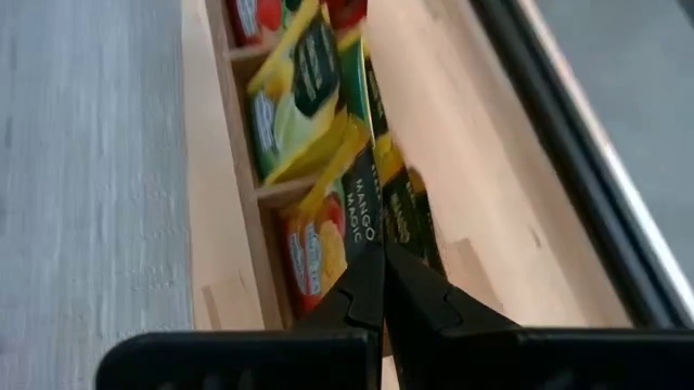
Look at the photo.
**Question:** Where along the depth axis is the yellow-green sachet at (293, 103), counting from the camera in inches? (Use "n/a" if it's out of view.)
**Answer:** 6.5

